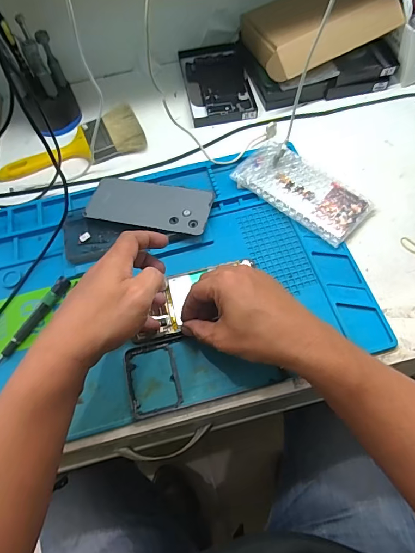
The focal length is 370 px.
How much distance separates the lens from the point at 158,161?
0.558 metres

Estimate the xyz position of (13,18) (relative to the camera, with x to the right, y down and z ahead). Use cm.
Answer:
(-26.6, -35.4, 51.4)

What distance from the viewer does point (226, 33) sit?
0.650 meters

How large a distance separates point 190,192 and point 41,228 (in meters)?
0.207

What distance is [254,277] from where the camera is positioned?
356mm

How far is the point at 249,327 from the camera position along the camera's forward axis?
333 millimetres

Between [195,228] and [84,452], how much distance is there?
309 mm

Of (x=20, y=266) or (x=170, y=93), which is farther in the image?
(x=170, y=93)

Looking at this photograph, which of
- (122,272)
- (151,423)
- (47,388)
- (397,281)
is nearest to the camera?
(47,388)

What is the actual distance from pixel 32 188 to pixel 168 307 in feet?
0.944

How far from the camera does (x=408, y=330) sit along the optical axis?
0.415 m

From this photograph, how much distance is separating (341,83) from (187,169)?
0.287m

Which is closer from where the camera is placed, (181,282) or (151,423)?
(151,423)

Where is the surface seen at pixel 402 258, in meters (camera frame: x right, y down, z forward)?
(0.238, -0.022, 0.456)

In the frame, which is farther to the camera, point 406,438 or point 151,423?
point 151,423

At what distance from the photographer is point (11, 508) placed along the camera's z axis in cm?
26.5

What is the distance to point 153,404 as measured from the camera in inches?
15.18

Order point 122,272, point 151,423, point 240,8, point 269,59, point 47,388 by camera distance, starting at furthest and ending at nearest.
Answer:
point 240,8 > point 269,59 > point 151,423 > point 122,272 > point 47,388

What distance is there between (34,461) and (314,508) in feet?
1.286

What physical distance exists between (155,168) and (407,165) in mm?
357

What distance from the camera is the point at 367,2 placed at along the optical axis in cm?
58.2

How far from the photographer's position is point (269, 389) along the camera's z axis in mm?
392

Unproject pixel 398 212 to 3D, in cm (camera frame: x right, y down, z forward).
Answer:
(25.1, -8.5, 49.3)
